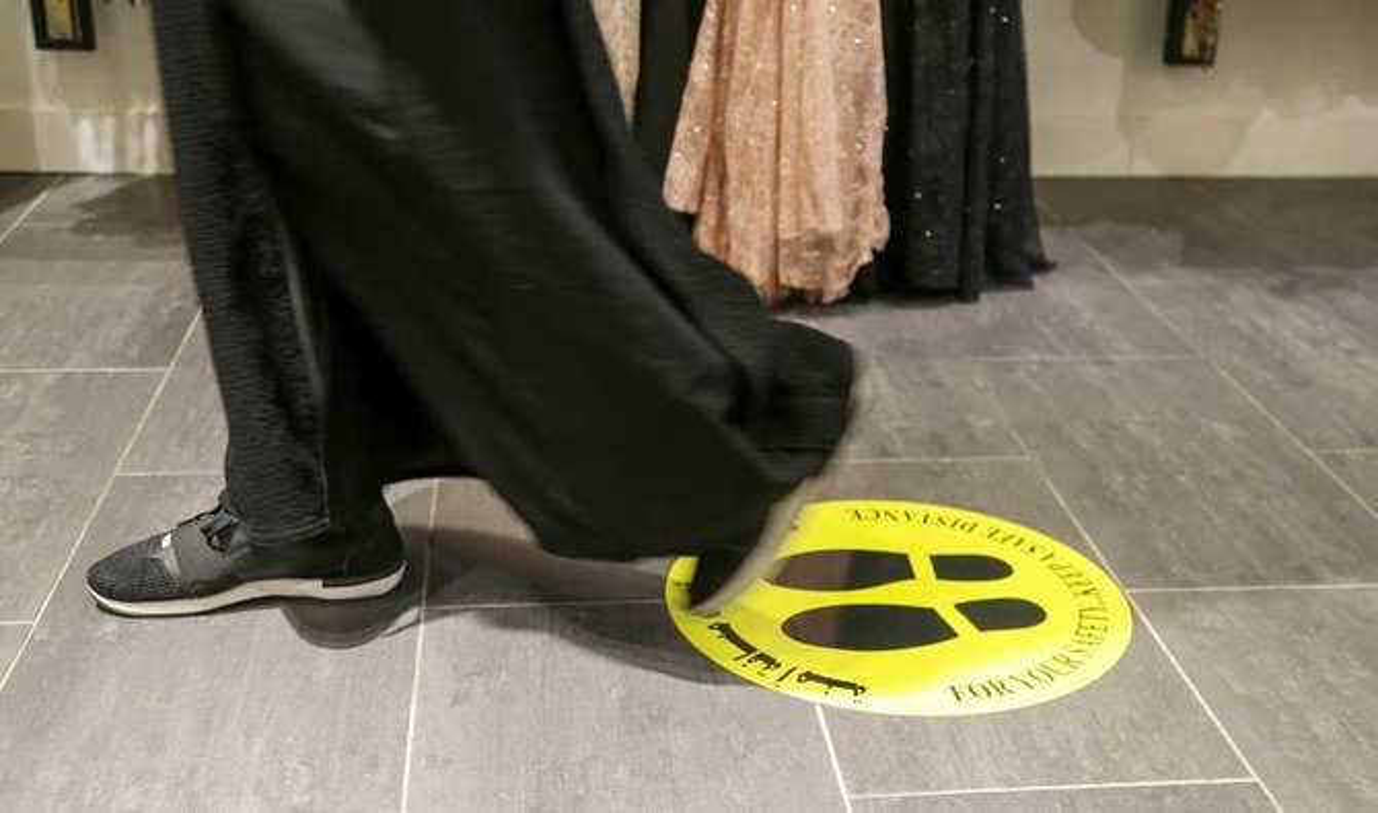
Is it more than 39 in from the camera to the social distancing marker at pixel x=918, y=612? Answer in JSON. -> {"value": true}
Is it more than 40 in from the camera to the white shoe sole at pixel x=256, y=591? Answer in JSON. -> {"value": true}
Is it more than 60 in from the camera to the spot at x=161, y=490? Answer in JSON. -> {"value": true}
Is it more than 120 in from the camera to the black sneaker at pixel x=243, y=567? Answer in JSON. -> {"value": false}
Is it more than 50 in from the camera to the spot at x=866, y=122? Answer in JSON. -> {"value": true}
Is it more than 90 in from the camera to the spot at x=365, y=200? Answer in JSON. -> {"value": false}
